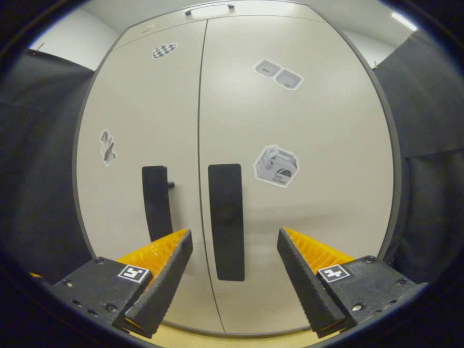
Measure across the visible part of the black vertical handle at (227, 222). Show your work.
Real size ≈ 2.9 cm
Edges: (211, 223), (243, 222)
Apparent size = √((243 − 211)² + (223 − 222)²) = 32 px
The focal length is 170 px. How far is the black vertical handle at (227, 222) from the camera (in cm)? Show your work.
Distance from the camera = focal length × real size ÷ apparent size = 170 × 2.9 ÷ 32 = 15.4 cm
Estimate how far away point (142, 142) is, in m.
0.20
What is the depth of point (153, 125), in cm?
19.6
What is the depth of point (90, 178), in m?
0.20
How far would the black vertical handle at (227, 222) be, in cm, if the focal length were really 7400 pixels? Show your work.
Distance from the camera = focal length × real size ÷ apparent size = 7400 × 2.9 ÷ 32 = 670.6 cm
